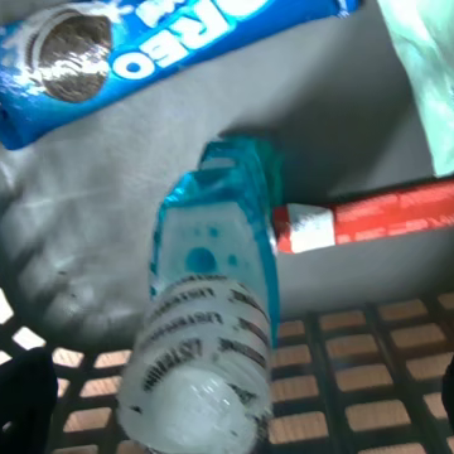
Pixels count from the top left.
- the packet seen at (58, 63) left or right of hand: left
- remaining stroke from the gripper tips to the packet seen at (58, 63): 13.9cm
